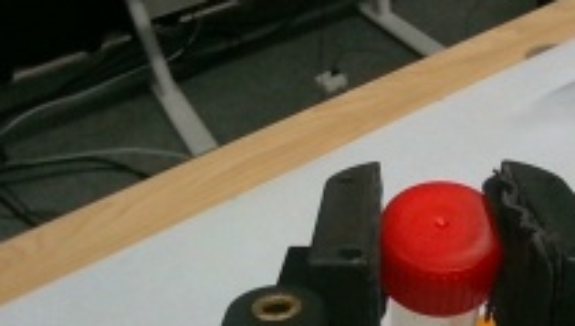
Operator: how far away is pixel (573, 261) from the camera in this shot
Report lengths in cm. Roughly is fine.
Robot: Close to 7 centimeters.
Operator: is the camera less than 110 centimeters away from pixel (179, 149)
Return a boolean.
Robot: False
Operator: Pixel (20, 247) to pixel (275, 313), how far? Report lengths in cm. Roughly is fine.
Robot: It's about 48 centimeters.
